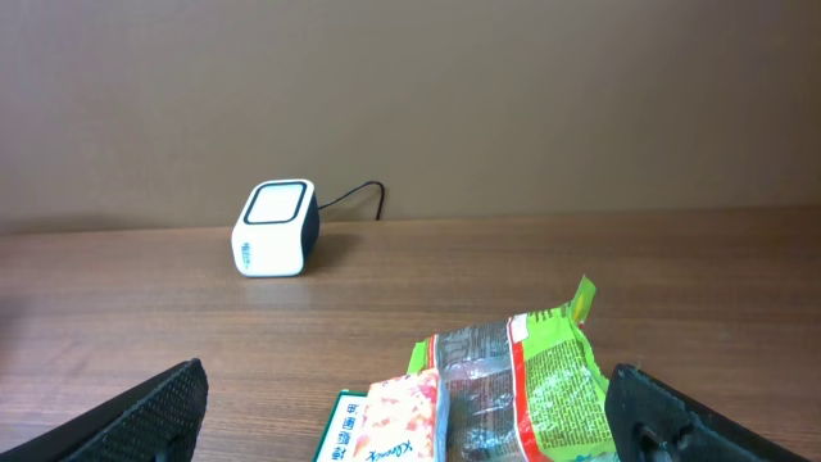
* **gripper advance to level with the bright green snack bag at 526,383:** 123 millimeters
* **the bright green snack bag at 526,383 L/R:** right
